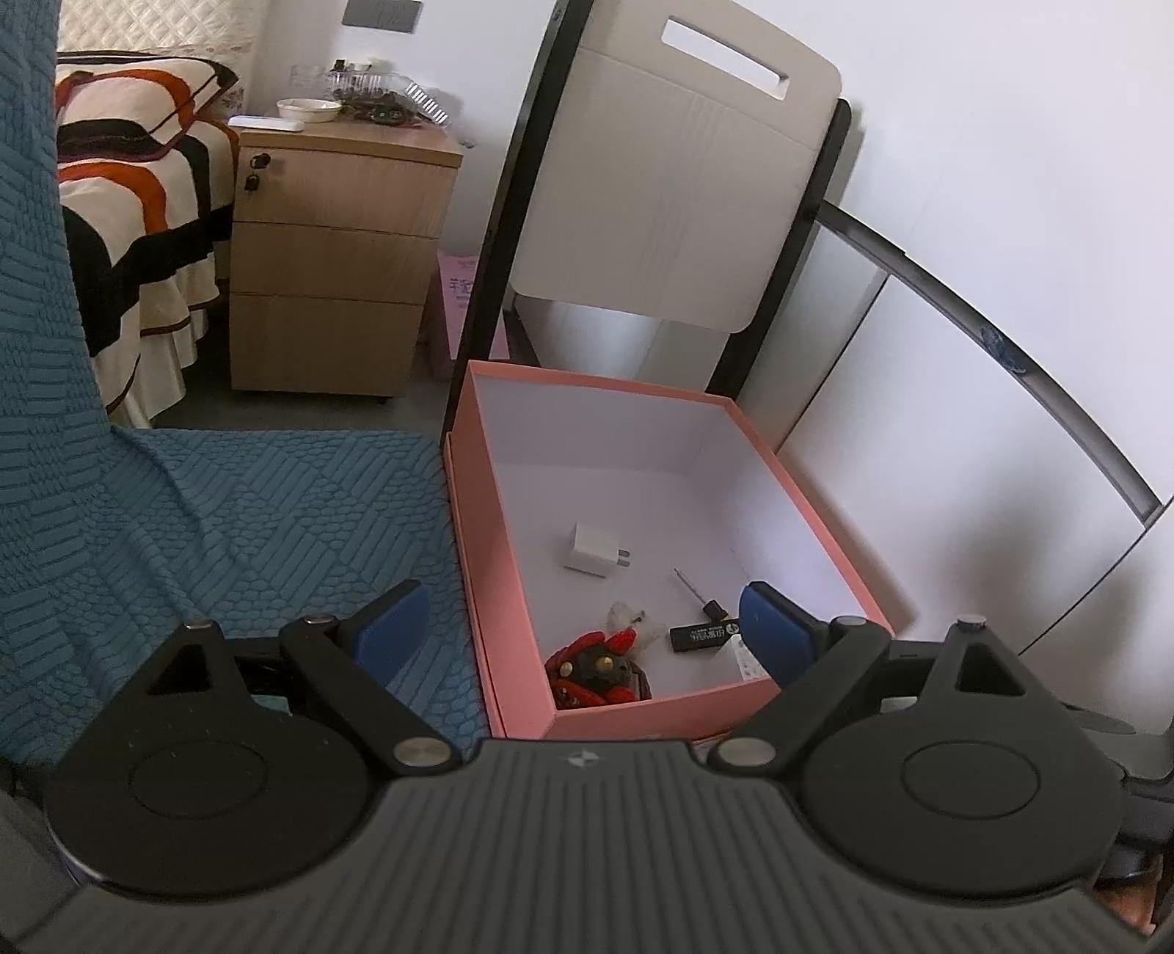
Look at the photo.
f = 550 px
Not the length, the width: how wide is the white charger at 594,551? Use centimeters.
4.2 cm.
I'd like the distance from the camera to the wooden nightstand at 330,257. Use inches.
35.7 in.
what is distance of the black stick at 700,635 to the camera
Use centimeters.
46.2 cm.
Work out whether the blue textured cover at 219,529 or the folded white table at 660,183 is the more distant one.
The folded white table.
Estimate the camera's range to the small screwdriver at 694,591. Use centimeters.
52.1 cm.
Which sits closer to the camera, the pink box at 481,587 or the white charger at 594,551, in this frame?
The pink box.
